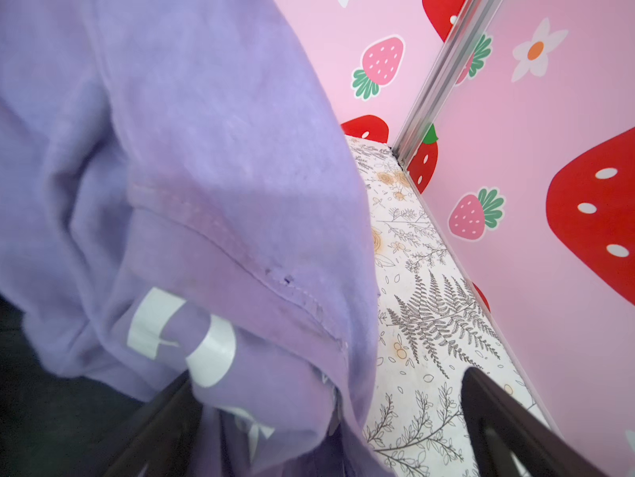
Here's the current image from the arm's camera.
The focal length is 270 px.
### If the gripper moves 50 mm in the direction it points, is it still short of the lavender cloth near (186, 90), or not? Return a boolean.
False

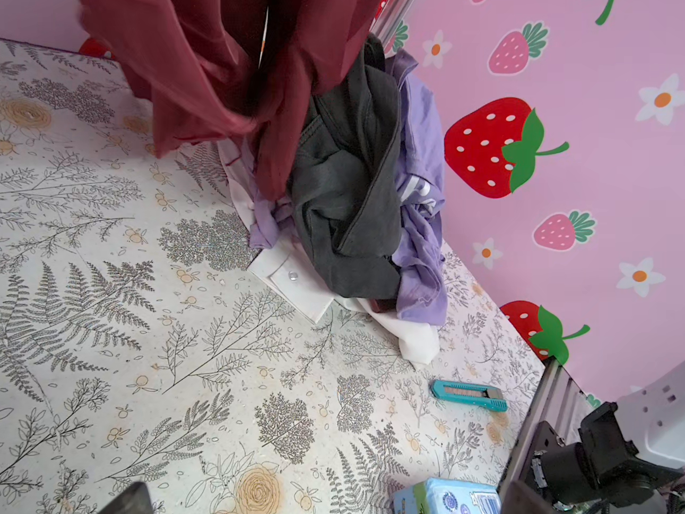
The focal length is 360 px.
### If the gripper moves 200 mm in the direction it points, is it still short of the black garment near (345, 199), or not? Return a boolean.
True

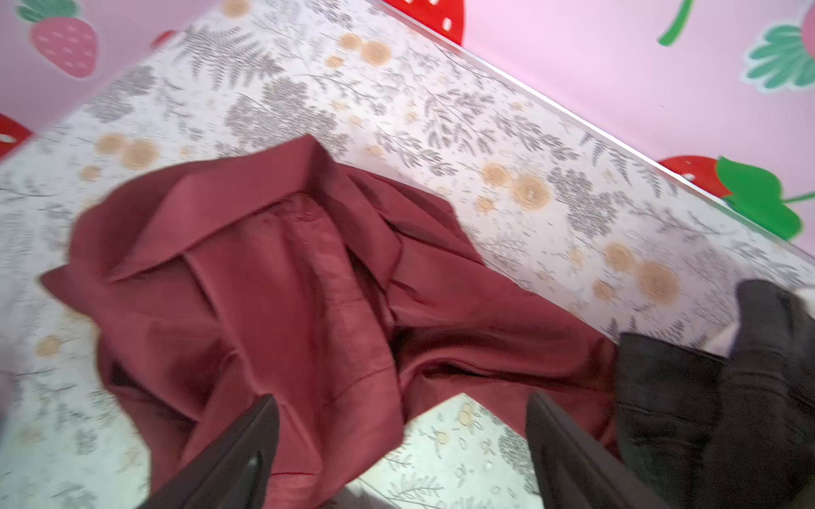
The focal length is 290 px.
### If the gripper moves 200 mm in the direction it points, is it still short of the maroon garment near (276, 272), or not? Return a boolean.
False

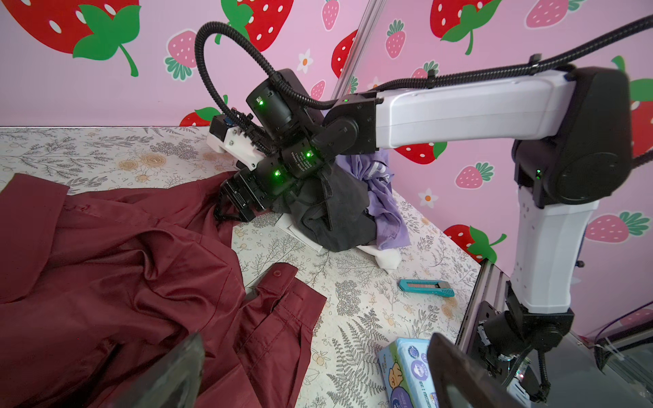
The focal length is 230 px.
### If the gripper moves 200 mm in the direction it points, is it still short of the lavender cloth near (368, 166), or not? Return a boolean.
True

